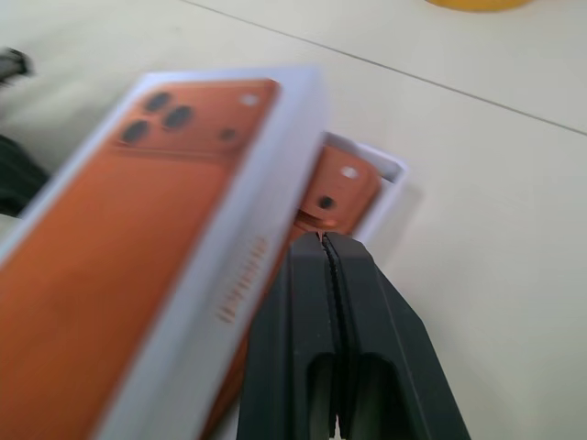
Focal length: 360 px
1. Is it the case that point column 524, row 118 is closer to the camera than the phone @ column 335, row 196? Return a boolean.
false
